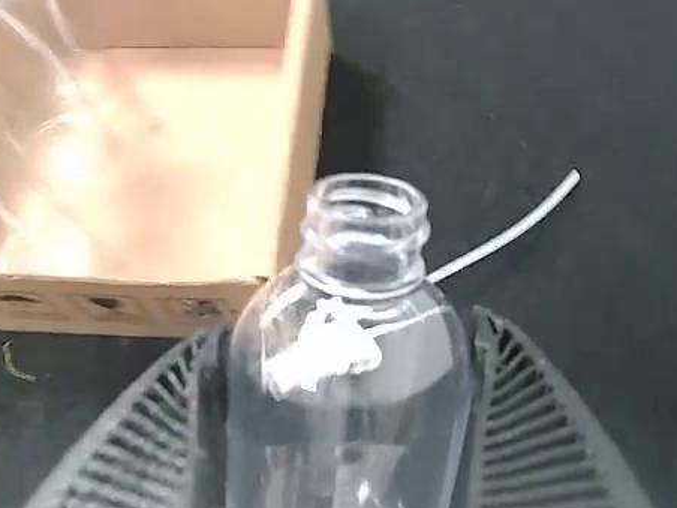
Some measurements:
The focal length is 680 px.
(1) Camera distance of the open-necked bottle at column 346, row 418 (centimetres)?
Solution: roughly 10.7 centimetres
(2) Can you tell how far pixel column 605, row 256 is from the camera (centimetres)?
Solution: roughly 25.2 centimetres
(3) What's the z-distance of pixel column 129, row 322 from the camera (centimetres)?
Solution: roughly 24.5 centimetres
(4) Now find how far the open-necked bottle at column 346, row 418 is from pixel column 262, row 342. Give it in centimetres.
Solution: roughly 1.8 centimetres
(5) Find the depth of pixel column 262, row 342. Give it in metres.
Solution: roughly 0.112 metres
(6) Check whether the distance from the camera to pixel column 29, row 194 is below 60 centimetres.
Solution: yes
